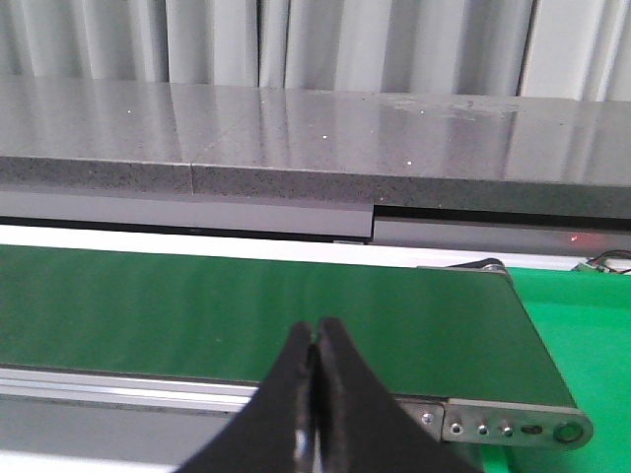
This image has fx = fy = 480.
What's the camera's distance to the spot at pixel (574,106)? 101.2 cm
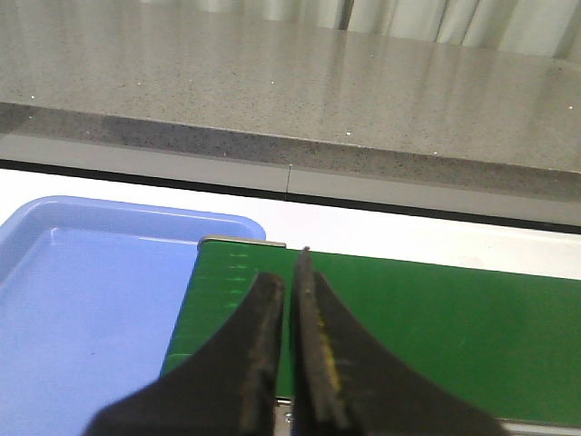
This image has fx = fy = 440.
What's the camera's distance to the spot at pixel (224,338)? 8.2 cm
